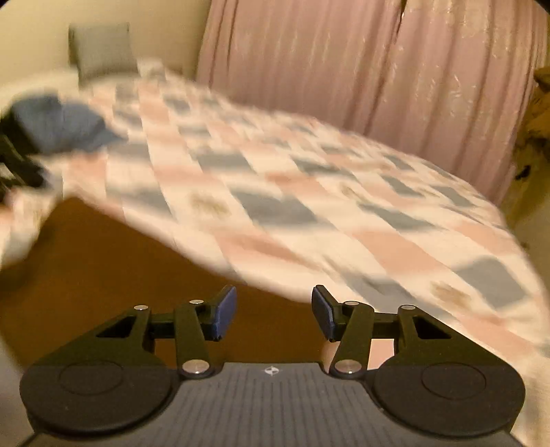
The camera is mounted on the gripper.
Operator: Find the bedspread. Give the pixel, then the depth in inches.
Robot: (309, 192), 21.4 in
